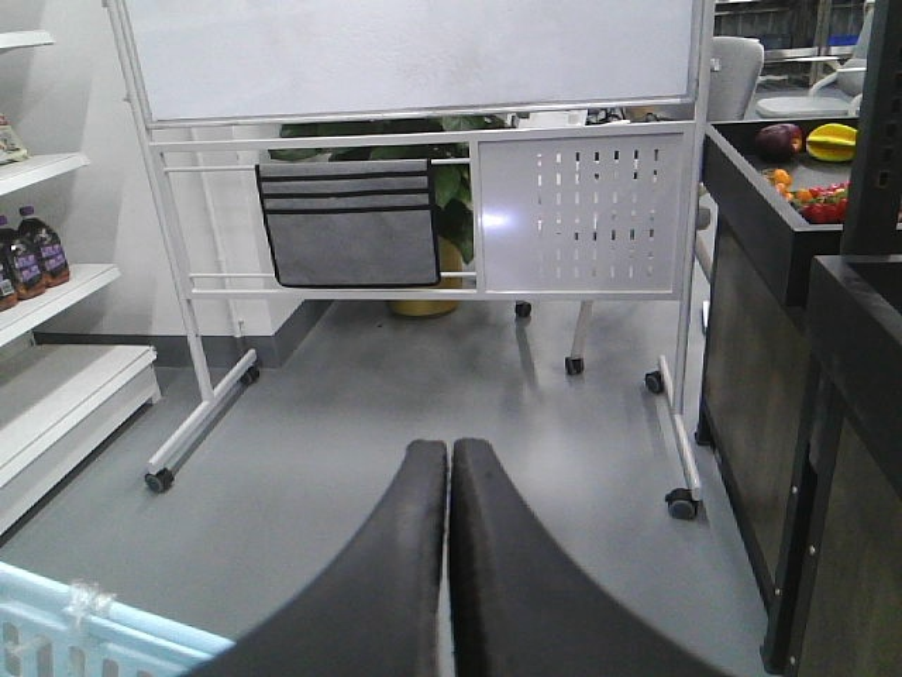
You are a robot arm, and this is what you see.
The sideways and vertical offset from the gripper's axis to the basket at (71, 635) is 7.1 inches left and 7.6 inches down.
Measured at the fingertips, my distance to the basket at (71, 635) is 12.2 inches.
